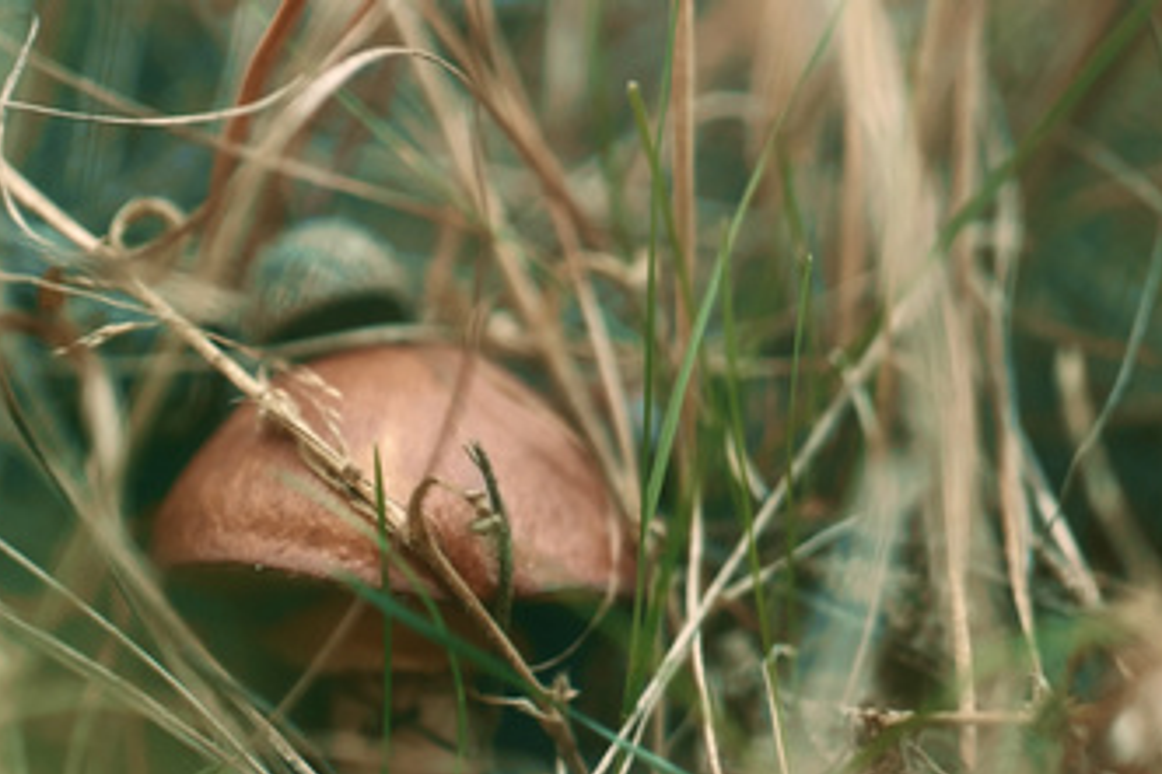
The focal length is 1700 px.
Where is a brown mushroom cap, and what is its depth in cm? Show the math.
Position in the image: (414, 450)
Edge pixels: (180, 478), (607, 488)
Span in the image = √((607 − 180)² + (488 − 478)²) = 427 px
Physical span ≈ 6.2 cm
Distance from the camera = focal length × physical span / span in the image = 1700 × 6.2 / 427 = 24.7 cm
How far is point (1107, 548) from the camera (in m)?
0.288
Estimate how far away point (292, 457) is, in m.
0.239
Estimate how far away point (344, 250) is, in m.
0.276
